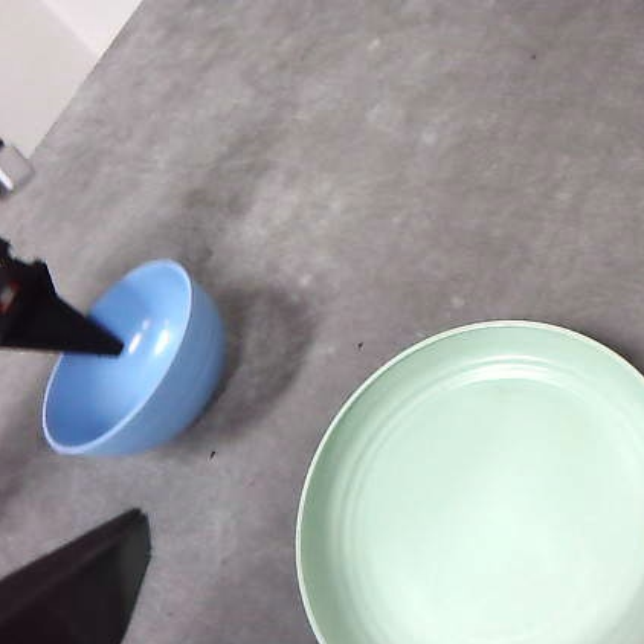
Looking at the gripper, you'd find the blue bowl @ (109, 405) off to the left in this shot.
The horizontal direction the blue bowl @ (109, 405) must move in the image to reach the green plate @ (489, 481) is right.
